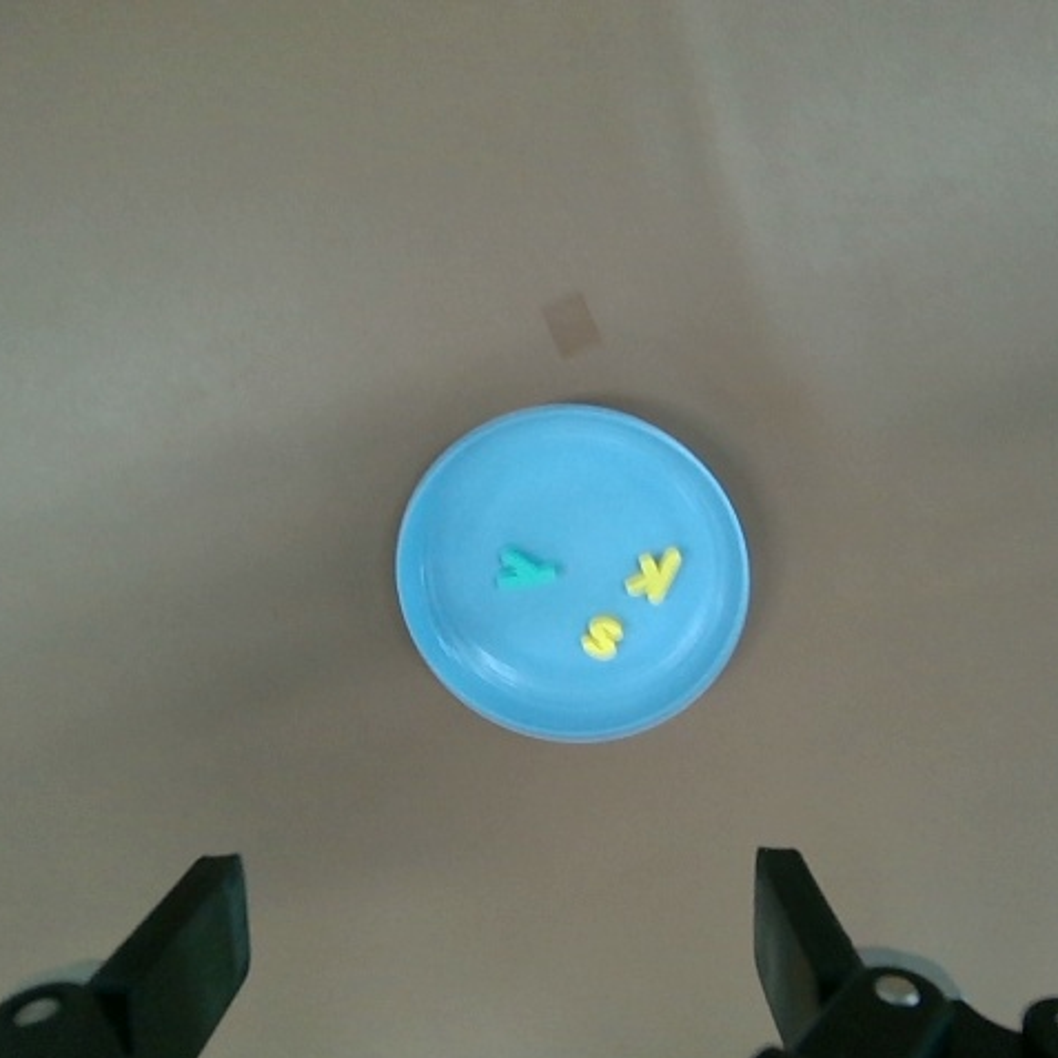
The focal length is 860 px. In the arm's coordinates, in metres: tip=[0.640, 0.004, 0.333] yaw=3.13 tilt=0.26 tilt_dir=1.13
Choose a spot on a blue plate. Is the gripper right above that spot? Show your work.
Blue plate: pixel (560, 504)
Going straight down, the gripper lands at: (604, 464)
Offset right in the image ~ -0.026 m
Offset up in the image ~ -0.024 m
Image right, in the arm's axes = (cos(yaw), sin(yaw)) = (cos(3.13), sin(3.13)) = (-1.000, 0.012)
Image up, in the arm's axes = (-sin(yaw), cos(yaw)) = (-0.012, -1.000)
Move = offset right * image right + offset up * image up = -0.026 * (-1.000, 0.012) + (-0.024) * (-0.012, -1.000) = (0.026, 0.024) m
Target = tip + move = (0.640, 0.004) + (0.026, 0.024) = (0.666, 0.028) m
Length of the move = sqrt(0.026**2 + 0.024**2) = 0.035 m
Lined up (within 0.02 m)? 0.035 >= 0.02, so no
